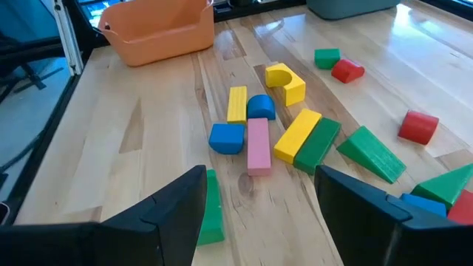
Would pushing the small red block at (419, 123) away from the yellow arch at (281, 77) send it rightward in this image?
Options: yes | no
yes
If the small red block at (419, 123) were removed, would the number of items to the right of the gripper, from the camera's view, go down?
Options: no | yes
yes
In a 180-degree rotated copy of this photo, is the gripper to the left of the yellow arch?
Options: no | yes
no
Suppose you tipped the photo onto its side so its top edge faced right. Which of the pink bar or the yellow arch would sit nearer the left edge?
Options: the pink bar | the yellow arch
the pink bar
